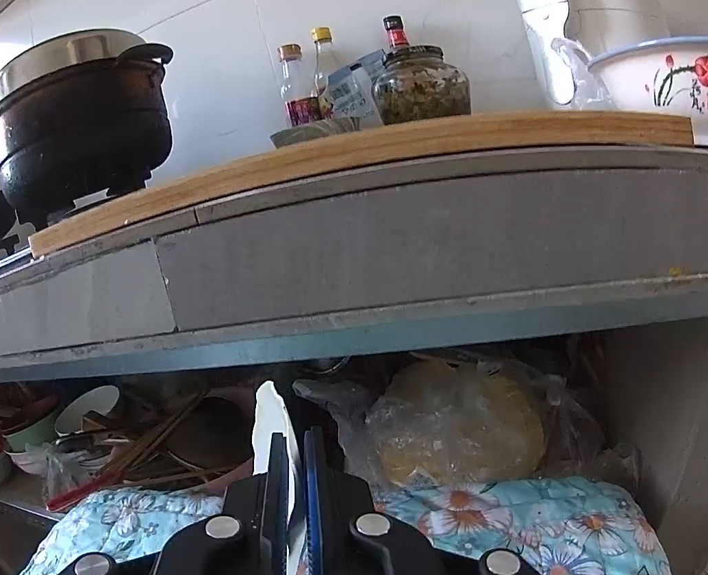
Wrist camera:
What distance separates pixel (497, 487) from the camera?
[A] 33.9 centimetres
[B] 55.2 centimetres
[A]
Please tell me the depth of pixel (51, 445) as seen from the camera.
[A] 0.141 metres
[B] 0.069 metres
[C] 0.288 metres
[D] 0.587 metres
[D]
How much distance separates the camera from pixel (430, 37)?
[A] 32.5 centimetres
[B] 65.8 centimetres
[B]
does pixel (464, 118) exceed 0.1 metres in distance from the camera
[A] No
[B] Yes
[B]
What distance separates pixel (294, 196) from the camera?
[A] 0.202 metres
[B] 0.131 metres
[A]
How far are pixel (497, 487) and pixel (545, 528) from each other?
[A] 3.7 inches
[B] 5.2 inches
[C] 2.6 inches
[C]
